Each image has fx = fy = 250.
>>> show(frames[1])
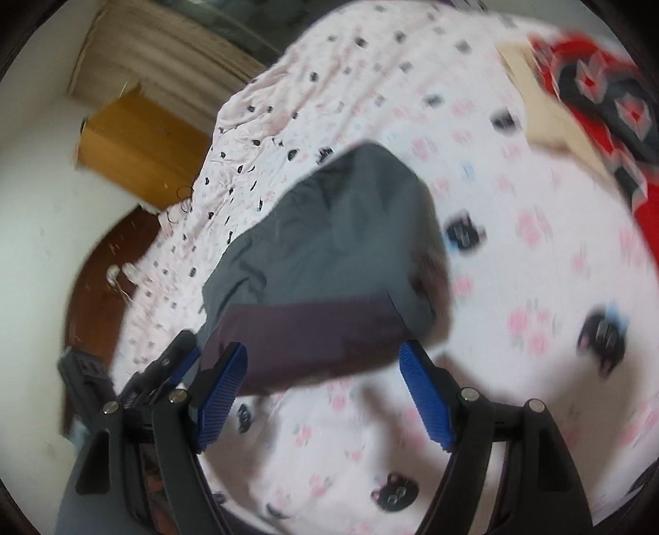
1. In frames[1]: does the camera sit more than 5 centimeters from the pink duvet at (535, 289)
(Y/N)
Y
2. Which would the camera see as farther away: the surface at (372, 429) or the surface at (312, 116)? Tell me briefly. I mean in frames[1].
It would be the surface at (312, 116).
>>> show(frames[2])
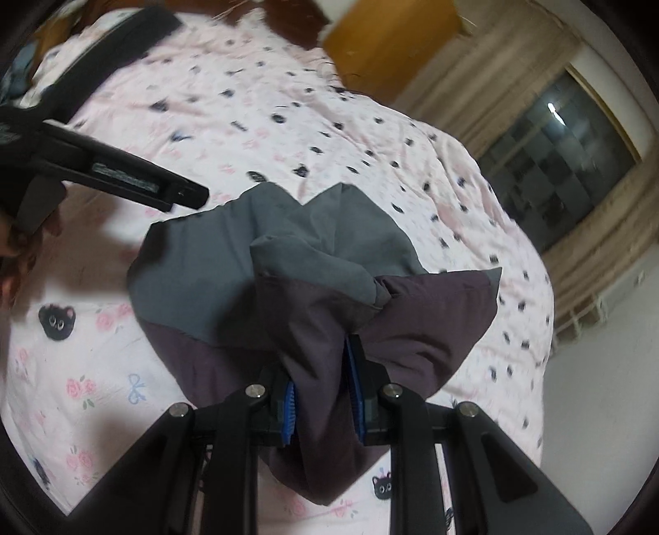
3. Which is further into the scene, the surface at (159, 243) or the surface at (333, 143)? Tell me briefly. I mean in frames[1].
The surface at (159, 243) is deeper.
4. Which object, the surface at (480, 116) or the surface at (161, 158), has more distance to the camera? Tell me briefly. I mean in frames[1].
I'd go with the surface at (161, 158).
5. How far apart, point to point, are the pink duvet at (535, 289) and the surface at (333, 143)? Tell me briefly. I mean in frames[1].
34.8 centimeters
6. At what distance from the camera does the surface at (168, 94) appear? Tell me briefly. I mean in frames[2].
The surface at (168, 94) sits about 29.4 centimeters away.
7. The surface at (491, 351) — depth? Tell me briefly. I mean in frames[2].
I'd estimate 38.4 centimeters.
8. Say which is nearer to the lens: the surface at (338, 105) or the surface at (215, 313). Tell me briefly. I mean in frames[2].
The surface at (215, 313), it seems.
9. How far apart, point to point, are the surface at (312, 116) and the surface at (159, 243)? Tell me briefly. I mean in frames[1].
About 133.4 centimeters.
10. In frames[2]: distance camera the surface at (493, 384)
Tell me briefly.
Depth: 32.8 centimeters.
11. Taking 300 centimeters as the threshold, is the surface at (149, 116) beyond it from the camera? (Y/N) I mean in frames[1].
N
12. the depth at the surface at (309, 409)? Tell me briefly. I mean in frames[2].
Looks like 9.0 centimeters.
